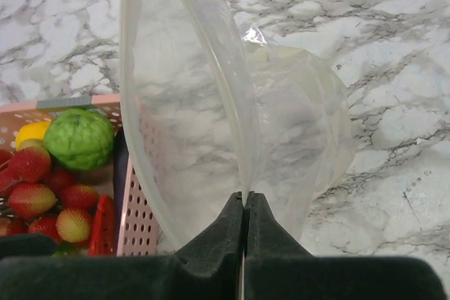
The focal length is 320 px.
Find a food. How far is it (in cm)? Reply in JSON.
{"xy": [73, 222], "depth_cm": 34.0}
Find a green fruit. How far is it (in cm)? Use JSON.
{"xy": [78, 137], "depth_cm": 34.4}
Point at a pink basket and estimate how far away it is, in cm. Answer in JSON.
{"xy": [139, 235], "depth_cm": 34.9}
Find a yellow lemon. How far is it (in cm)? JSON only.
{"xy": [31, 131], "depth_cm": 39.0}
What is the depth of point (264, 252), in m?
0.081
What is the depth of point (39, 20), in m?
0.547
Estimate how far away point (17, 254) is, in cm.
14.7
